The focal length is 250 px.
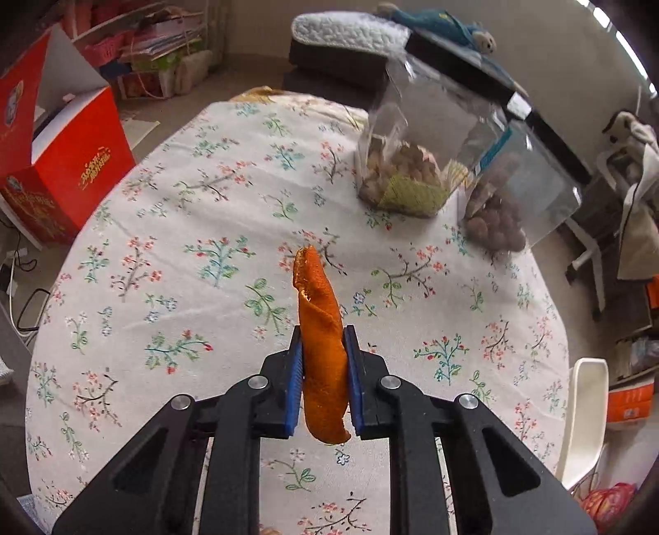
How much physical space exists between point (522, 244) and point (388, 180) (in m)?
0.182

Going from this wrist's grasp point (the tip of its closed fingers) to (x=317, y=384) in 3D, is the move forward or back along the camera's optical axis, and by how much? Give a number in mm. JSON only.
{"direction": "back", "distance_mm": 39}

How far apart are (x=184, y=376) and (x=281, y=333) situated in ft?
0.251

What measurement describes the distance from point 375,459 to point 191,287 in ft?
0.606

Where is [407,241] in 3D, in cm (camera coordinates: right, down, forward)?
(7.7, -2.9, 22.7)

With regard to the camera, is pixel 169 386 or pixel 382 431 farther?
pixel 169 386

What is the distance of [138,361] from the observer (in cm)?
14.0

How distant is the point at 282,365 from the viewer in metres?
0.089

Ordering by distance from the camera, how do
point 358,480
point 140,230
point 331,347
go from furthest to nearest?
point 140,230 → point 358,480 → point 331,347

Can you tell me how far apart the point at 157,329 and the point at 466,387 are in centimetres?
25.1

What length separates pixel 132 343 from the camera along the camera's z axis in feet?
0.470

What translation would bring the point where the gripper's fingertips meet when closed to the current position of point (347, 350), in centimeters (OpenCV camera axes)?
(0.9, -0.4, -3.3)

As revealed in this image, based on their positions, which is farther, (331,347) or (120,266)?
(120,266)

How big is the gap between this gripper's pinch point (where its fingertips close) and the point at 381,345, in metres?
0.070

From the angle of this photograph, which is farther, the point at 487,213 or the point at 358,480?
the point at 487,213

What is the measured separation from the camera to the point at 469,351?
193 millimetres

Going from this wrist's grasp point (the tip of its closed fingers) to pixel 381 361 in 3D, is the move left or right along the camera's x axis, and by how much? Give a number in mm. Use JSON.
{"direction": "right", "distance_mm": 22}

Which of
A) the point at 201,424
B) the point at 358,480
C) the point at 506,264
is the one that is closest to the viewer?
the point at 201,424

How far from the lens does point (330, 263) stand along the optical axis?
0.202m

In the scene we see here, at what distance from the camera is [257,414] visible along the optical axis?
66mm

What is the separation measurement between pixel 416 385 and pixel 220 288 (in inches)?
6.51

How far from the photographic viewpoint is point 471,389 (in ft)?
0.583

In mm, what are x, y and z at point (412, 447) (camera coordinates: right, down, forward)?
(22, 43, 49)

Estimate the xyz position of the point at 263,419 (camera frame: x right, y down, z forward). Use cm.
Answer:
(-1.8, 4.3, 6.5)

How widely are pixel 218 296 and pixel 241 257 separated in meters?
0.035

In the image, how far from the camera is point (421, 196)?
219 millimetres

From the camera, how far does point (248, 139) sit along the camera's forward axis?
0.803 feet
